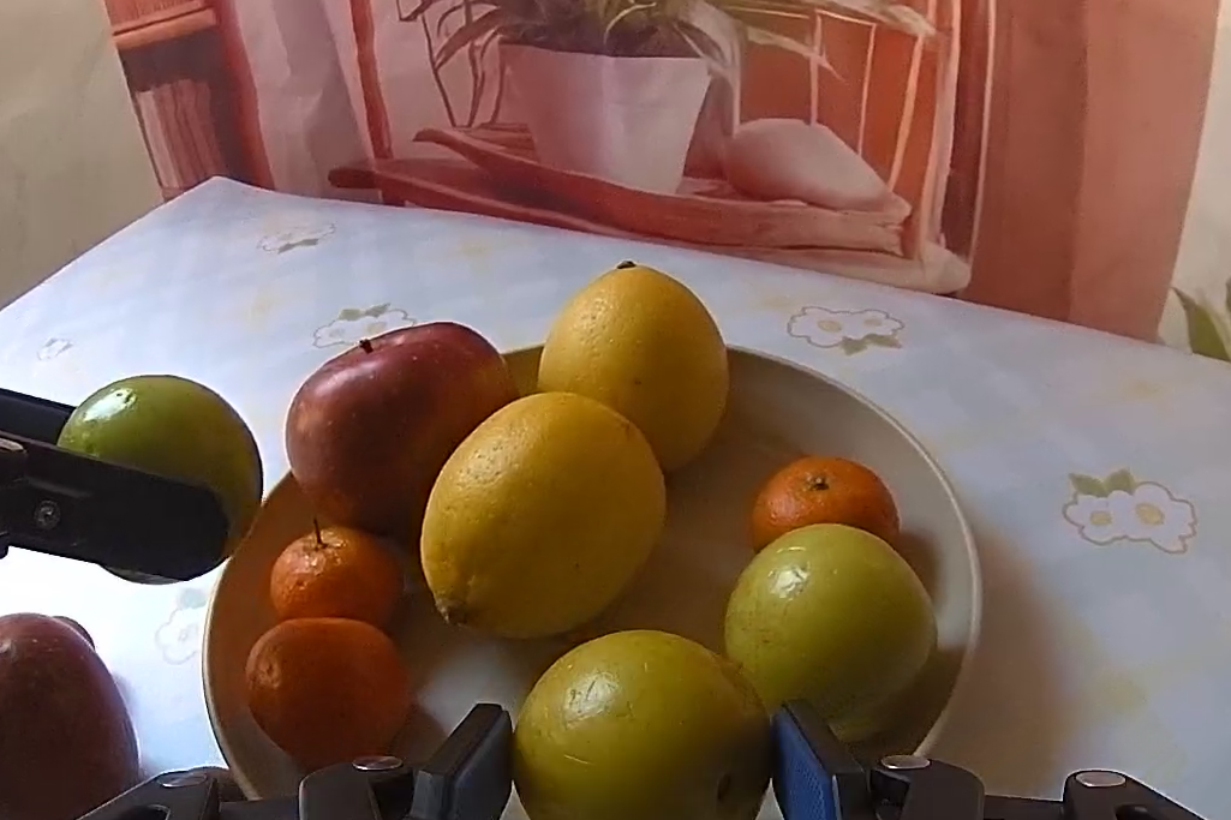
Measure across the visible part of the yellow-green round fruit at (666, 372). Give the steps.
True size ≈ 5.5 cm
Opposite edges: (566, 305), (723, 410)
Size in pixels = sqrt((723 - 566)^2 + (410 - 305)^2) = 189 px
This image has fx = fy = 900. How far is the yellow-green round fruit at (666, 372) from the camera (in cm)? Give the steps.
Depth = focal length * true size / size in pixels = 900 * 5.5 / 189 = 26.2 cm
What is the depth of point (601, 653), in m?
0.14
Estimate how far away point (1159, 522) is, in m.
0.25
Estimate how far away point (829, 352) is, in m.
0.33
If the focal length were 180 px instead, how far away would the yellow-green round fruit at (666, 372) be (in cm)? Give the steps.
Depth = focal length * true size / size in pixels = 180 * 5.5 / 189 = 5.2 cm
